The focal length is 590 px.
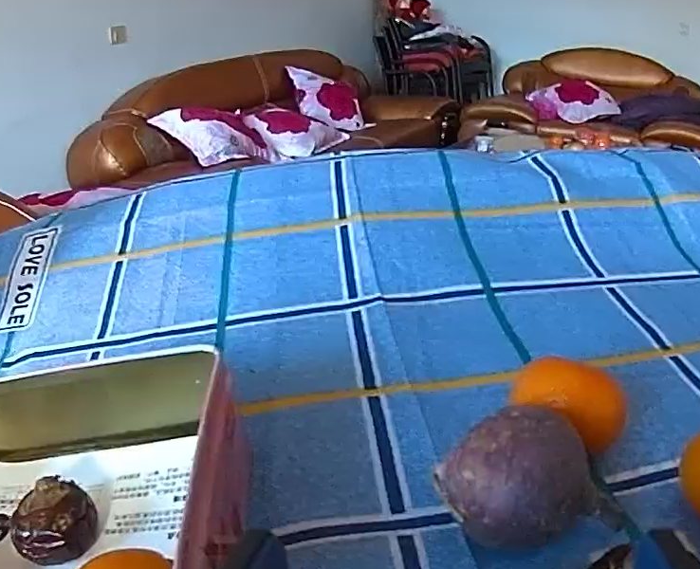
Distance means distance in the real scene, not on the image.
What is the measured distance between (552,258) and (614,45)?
13.138 ft

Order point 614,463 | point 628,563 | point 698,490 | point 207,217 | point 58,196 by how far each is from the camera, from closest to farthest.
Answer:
point 628,563
point 698,490
point 614,463
point 207,217
point 58,196

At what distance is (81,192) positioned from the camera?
1.402 metres

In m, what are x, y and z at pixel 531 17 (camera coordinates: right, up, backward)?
(1.208, 1.997, -3.773)

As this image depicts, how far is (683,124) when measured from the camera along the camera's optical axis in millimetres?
2862

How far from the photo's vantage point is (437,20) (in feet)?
13.212

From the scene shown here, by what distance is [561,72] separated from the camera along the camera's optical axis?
3.465m

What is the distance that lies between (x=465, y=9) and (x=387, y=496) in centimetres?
442.7

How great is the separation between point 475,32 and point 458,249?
13.741 ft

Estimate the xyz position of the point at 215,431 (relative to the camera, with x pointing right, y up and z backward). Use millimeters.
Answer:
(-46, -48, -187)

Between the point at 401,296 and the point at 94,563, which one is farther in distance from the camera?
the point at 401,296

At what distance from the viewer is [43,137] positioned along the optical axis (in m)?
2.219

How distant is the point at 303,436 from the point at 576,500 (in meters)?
0.121

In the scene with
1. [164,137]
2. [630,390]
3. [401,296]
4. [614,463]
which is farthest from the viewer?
[164,137]

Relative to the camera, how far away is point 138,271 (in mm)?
368

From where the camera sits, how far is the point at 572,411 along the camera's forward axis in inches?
7.54

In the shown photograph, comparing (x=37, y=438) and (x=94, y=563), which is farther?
(x=37, y=438)

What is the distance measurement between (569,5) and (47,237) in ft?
13.614

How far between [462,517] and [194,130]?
2.286 meters

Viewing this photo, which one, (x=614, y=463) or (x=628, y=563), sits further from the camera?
(x=614, y=463)

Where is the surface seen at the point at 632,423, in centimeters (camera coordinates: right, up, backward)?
(12.1, -5.8, -22.3)

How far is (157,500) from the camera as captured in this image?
211 mm

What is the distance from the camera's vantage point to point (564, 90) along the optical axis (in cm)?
317.1
